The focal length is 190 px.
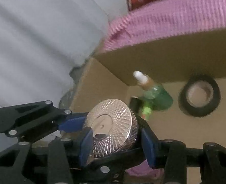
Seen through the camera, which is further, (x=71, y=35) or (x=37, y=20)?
(x=71, y=35)

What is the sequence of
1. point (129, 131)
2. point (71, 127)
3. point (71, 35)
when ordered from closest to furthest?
point (129, 131) → point (71, 127) → point (71, 35)

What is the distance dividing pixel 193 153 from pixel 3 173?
84 millimetres

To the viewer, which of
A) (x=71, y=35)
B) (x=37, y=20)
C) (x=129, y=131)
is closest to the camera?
(x=129, y=131)

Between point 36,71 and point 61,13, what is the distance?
43.1cm

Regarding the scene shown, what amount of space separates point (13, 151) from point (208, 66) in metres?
0.265

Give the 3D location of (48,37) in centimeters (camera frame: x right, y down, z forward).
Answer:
(-43.2, -35.9, 120.3)

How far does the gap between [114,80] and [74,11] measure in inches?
42.28

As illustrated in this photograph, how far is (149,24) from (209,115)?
26.2 centimetres

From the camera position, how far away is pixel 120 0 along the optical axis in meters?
1.360

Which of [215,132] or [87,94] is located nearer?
[215,132]

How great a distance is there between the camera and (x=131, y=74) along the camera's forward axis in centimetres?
34.6

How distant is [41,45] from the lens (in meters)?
1.196

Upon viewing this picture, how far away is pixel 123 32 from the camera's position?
48.3 cm

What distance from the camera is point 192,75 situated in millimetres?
290

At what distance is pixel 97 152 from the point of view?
0.129 metres

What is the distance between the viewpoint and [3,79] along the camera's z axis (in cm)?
101.9

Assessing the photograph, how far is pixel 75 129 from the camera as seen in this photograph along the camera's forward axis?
0.191m

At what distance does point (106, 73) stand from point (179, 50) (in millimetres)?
150

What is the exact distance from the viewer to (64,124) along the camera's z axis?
0.607 feet

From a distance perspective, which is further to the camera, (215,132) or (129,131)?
(215,132)

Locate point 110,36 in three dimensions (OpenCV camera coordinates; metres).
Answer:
(-0.005, -0.148, 0.503)

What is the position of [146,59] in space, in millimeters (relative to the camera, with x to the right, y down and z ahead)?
(52, -51, 291)
